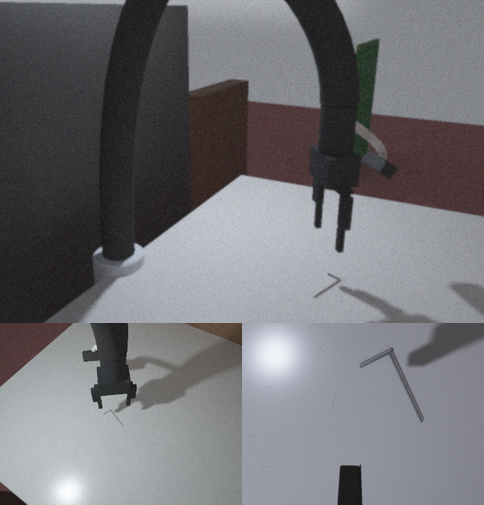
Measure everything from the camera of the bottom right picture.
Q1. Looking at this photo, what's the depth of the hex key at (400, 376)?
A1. 195 mm

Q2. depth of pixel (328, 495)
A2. 276 mm

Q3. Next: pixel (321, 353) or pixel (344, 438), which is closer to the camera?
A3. pixel (321, 353)

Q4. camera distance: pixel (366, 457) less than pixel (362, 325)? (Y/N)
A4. N

